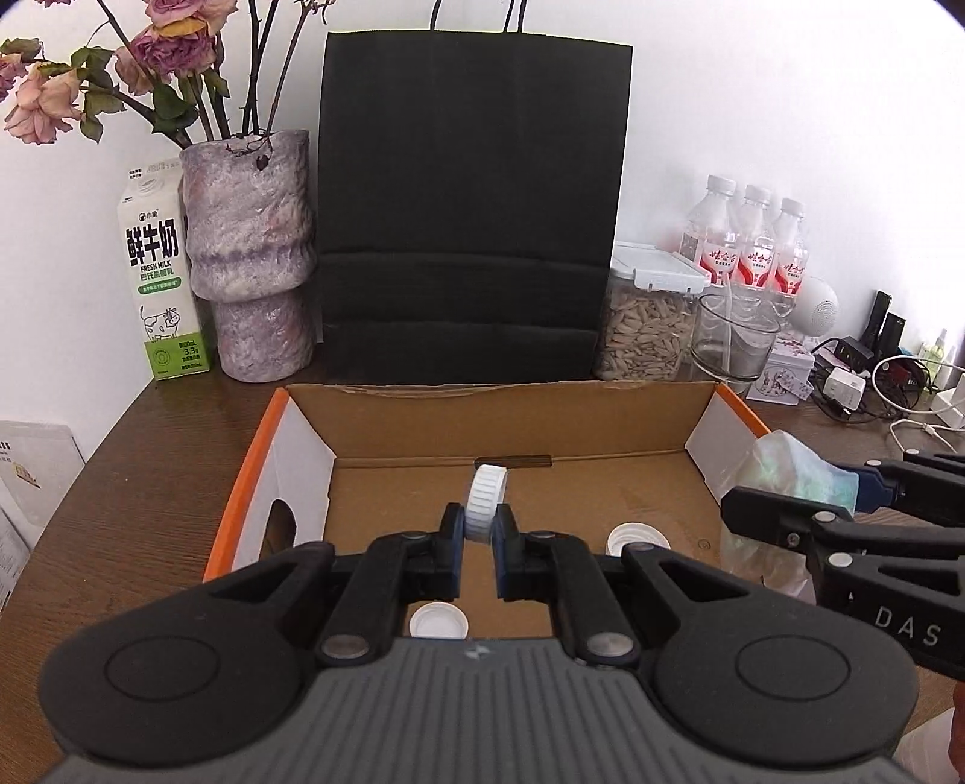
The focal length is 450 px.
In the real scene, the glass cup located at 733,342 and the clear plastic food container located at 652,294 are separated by 9.1cm, point to point.
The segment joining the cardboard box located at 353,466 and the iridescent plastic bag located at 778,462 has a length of 27.1cm.
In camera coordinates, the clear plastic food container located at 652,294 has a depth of 39.4cm.
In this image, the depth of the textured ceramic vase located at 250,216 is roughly 31.8cm.
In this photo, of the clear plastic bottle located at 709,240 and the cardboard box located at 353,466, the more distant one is the clear plastic bottle.
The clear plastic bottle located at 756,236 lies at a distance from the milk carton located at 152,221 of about 65.0cm.
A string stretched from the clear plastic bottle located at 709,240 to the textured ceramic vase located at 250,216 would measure 45.5cm.
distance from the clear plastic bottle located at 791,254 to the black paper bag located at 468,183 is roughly 40.7cm
